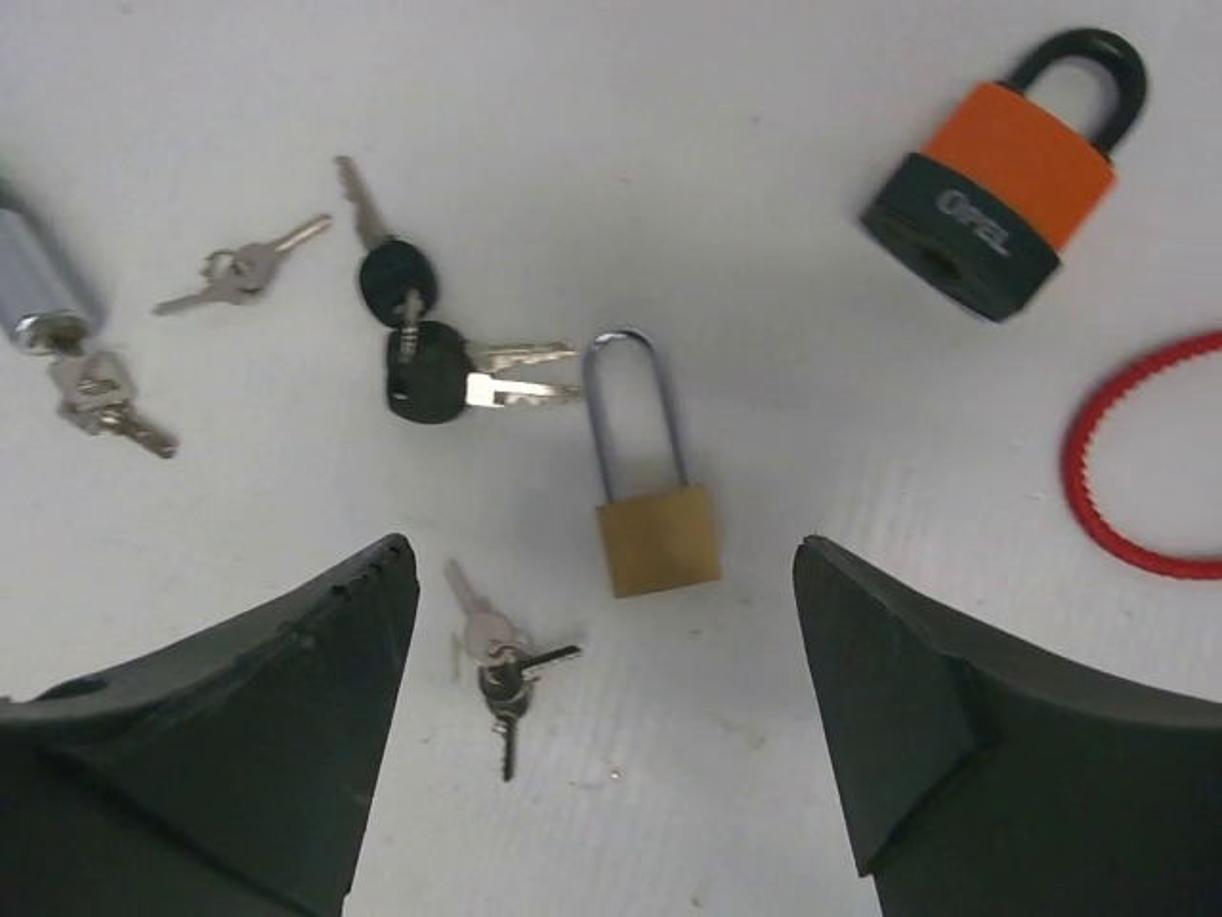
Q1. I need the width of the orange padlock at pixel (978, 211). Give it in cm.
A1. Roughly 4.0 cm.

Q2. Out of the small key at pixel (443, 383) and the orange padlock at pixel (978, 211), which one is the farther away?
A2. The small key.

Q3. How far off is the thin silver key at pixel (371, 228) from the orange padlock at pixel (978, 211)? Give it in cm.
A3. Roughly 16.3 cm.

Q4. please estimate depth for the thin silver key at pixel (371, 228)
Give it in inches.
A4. Roughly 8.5 in.

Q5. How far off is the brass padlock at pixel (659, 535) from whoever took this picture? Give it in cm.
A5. Roughly 19.7 cm.

